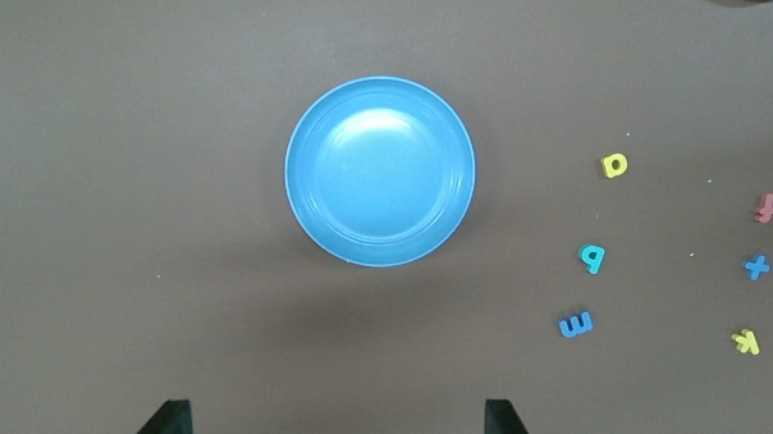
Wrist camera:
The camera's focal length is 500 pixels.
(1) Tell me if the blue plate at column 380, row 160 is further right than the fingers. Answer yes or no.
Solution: Yes.
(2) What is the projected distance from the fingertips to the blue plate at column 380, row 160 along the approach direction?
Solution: 37.6 cm in the pointing direction.
